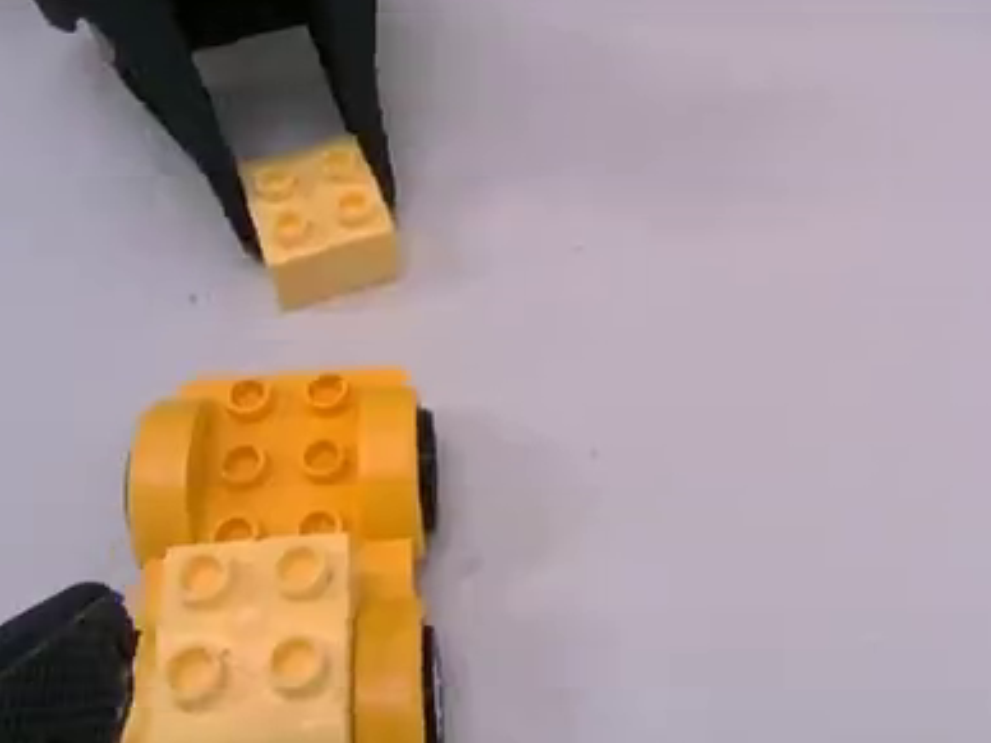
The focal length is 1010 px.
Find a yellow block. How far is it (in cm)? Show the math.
Position in the image: (317, 208)
Endpoints: (304, 152), (342, 293)
Size in the image = sqrt((342 - 304)^2 + (293 - 152)^2) = 146 px
True size ≈ 3.9 cm
Depth = focal length * true size / size in the image = 1010 * 3.9 / 146 = 27.0 cm
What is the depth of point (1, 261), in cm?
25.9
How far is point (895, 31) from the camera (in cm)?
35.1
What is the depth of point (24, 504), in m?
0.22
